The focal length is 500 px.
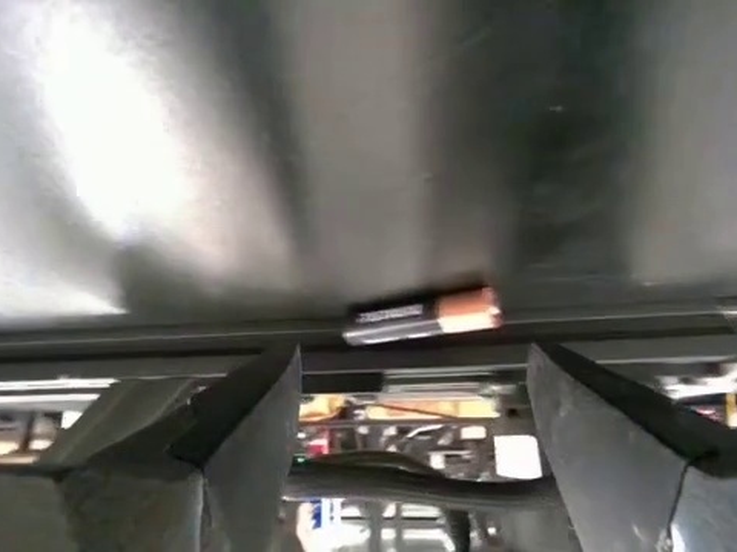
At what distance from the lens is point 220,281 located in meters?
0.128

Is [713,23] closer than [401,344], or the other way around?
[713,23]

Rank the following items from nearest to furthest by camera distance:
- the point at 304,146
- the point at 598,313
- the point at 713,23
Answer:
1. the point at 713,23
2. the point at 304,146
3. the point at 598,313

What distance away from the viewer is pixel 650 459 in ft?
0.224

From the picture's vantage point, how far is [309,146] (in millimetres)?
70

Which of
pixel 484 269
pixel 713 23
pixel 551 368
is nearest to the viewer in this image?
pixel 713 23

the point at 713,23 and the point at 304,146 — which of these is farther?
the point at 304,146

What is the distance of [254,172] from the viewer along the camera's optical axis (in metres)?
0.077

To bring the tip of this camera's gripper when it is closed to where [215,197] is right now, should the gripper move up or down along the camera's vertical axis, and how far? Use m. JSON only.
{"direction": "up", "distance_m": 0.033}

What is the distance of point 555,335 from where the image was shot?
0.509 feet

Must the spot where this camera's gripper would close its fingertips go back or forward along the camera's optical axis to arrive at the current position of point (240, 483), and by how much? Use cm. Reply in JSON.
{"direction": "back", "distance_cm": 3.6}

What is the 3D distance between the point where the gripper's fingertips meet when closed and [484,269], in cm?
3.0

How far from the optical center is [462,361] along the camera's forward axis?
151 mm

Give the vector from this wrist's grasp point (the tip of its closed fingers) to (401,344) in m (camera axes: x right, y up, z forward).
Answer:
(0.001, -0.002, 0.046)

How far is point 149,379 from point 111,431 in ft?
0.064

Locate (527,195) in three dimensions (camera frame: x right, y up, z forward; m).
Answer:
(0.027, 0.014, 0.086)

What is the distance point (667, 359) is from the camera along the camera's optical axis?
143mm

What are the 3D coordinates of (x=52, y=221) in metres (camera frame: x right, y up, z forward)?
(-0.061, 0.010, 0.094)

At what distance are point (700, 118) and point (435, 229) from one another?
47 mm

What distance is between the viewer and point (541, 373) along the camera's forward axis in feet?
0.333

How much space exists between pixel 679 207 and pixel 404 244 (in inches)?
2.05

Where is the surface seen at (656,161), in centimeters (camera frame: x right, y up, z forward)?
(4.4, 1.7, 7.5)

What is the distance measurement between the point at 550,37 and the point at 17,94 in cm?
6.1

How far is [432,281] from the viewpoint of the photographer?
0.128 metres

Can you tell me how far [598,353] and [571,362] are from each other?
0.195 ft

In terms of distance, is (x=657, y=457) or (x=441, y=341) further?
(x=441, y=341)
